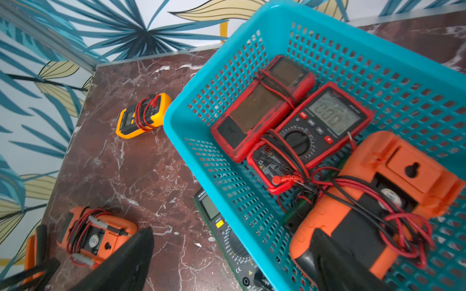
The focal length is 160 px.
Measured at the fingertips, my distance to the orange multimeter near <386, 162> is 18.4 cm.
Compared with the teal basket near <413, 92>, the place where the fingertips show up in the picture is lower.
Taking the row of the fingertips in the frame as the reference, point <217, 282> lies below it.
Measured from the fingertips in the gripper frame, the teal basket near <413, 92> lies 20.8 cm to the right, 5.3 cm up and 12.9 cm forward.
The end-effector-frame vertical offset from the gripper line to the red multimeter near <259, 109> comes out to 1.1 cm up.
